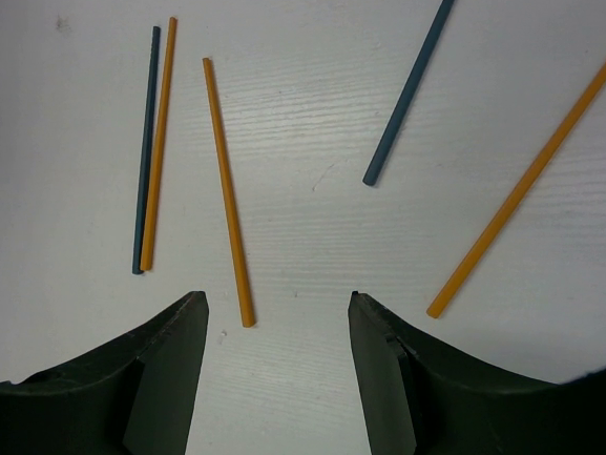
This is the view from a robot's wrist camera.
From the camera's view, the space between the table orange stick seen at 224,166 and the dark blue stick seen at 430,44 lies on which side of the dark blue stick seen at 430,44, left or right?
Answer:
Left
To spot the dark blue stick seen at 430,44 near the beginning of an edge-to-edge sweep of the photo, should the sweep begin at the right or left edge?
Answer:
Right
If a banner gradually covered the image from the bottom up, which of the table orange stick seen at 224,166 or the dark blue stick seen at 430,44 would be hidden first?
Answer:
The table orange stick
